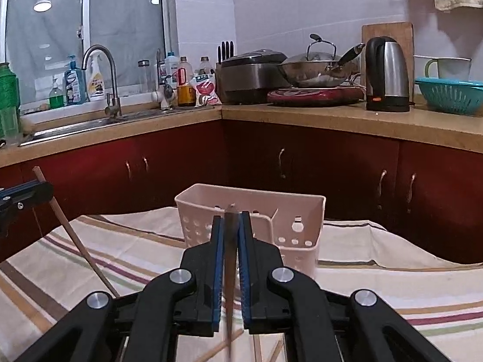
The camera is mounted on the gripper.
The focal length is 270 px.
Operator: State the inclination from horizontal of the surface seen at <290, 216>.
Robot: Approx. 86°.
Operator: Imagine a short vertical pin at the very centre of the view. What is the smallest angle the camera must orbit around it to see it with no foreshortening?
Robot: Approx. 21°.
